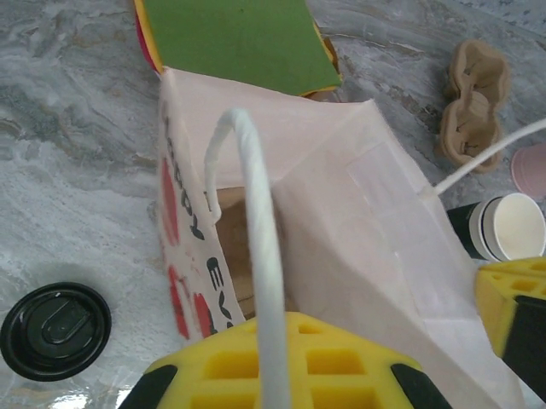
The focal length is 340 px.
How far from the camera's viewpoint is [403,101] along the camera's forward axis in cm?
52.7

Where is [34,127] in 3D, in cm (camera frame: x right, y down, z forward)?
(-26.2, -8.4, 35.7)

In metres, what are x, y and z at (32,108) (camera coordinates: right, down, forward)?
(-0.265, -0.105, 0.359)

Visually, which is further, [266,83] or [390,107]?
[390,107]

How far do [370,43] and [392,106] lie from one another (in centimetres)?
10.4

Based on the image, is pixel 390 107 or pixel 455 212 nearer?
pixel 455 212

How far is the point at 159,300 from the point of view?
37.7cm

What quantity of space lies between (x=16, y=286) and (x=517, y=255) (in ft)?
1.89

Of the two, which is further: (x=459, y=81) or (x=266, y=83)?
(x=459, y=81)

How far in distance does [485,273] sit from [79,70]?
0.44 m

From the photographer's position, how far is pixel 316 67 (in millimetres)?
410

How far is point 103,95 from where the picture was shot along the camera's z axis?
0.39m

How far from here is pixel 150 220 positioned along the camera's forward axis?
38.5cm

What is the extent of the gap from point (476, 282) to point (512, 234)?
1.085 ft

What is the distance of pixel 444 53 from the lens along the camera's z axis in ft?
1.87

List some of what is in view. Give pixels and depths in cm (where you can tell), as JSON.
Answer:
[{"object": "bag", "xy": [359, 213]}, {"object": "takeout coffee", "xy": [511, 227], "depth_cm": 44.1}]

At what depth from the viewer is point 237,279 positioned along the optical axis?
34.6 cm

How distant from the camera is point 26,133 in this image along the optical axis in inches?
13.95
